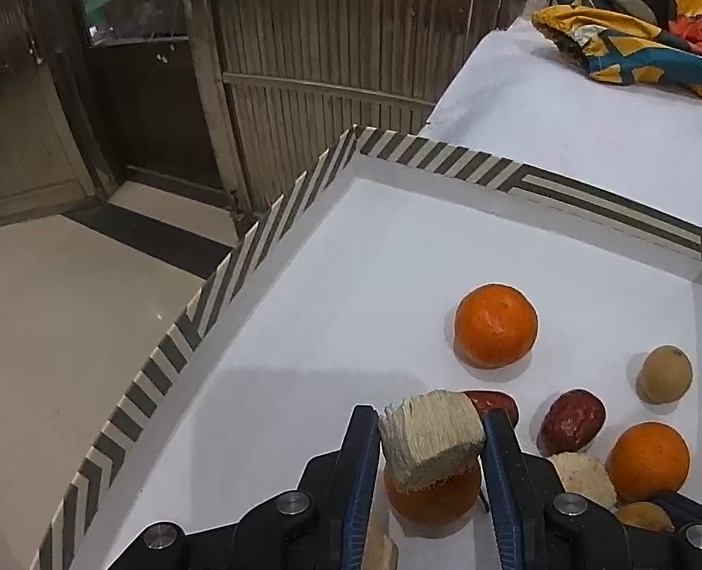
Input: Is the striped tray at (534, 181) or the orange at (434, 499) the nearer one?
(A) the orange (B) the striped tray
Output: A
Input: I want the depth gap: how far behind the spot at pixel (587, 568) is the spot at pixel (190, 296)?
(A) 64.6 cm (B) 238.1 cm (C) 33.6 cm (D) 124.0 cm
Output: D
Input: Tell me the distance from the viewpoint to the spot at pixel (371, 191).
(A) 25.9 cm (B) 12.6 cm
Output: A
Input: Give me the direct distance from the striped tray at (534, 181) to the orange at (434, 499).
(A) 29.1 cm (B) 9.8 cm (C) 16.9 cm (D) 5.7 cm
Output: C
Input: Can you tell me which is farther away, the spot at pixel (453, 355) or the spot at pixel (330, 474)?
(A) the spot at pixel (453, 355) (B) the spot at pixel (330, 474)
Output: A
